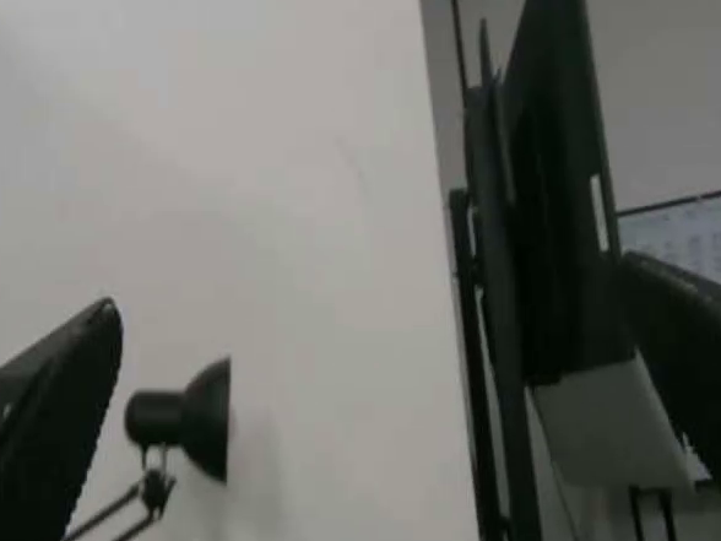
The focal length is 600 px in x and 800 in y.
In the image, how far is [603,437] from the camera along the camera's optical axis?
2.023 m

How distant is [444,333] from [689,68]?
2.616 m

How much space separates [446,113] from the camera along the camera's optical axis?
3.152 m

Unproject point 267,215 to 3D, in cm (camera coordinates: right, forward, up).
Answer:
(-15.2, 95.8, 6.8)

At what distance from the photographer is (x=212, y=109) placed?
98.8 cm

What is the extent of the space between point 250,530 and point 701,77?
2.888 metres

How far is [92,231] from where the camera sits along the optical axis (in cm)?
97.0

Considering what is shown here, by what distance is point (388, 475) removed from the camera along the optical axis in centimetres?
88.8

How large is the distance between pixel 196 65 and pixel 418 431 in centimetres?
58.9

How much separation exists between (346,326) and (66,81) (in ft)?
1.977

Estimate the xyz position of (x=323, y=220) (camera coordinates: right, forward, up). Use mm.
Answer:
(-61, 952, 61)

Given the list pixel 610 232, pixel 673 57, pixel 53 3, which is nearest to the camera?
pixel 610 232

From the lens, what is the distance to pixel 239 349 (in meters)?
0.929

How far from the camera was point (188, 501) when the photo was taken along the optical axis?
0.895m

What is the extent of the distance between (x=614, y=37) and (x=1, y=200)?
286.4 centimetres

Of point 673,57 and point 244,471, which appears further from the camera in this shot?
point 673,57

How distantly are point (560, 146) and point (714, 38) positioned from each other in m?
2.524

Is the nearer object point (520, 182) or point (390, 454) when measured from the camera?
point (390, 454)

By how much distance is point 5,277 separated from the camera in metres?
0.968

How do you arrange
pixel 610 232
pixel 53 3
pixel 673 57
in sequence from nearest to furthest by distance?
pixel 610 232, pixel 53 3, pixel 673 57

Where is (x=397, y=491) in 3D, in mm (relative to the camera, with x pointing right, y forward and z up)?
(53, 885, -243)

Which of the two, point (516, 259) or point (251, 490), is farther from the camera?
point (516, 259)

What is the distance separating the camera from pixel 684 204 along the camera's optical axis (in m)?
2.647
